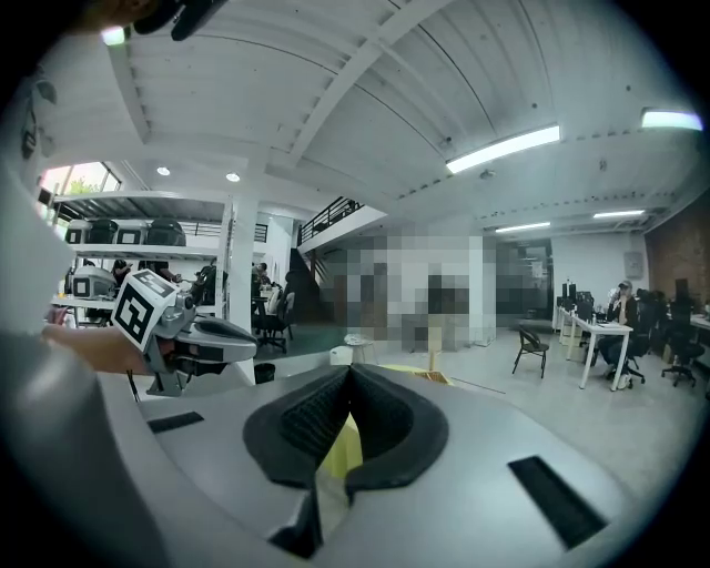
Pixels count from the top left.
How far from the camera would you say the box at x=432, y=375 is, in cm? Roughly 68.6 cm.
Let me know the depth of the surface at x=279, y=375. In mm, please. That's 1830 mm.
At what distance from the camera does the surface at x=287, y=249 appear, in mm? Close to 3680 mm.
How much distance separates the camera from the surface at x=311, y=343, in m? It's about 2.525 m away.
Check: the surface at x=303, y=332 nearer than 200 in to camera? Yes
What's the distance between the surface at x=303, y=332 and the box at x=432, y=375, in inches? ~111.8 in
